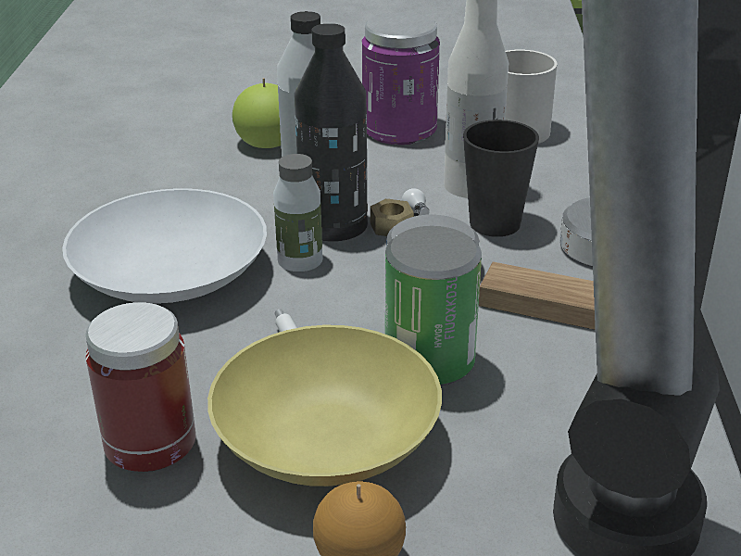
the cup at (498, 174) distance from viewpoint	983 mm
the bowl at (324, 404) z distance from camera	815 mm
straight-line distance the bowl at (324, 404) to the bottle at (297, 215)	205 mm
